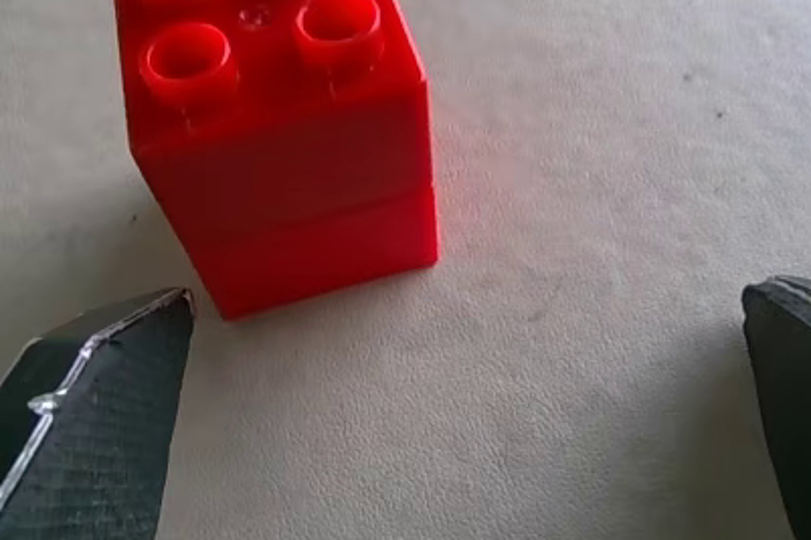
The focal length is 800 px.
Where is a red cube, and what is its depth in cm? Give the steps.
Pixel: (269, 67)
Edges: (129, 143), (418, 66)
Span in pixels = √((418 - 129)² + (143 - 66)²) = 299 px
Actual span ≈ 3.0 cm
Distance from the camera = focal length × actual span / span in pixels = 800 × 3.0 / 299 = 8.0 cm
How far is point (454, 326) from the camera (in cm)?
10.2
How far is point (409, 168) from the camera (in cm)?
9.1
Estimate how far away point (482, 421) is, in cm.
9.4
